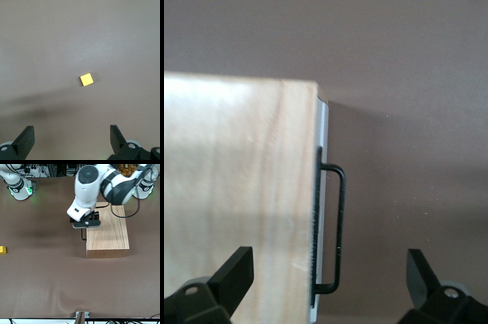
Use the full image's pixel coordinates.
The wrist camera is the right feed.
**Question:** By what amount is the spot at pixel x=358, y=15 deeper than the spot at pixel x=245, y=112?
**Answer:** 18.2 cm.

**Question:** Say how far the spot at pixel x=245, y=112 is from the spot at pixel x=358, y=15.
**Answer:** 29.9 cm.

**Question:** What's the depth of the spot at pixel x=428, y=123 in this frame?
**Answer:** 44.9 cm.

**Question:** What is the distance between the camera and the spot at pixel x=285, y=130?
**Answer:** 25.3 cm.

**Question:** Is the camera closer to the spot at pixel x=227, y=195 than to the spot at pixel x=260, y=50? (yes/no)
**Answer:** Yes.

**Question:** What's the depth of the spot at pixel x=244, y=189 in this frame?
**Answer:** 26.3 cm.

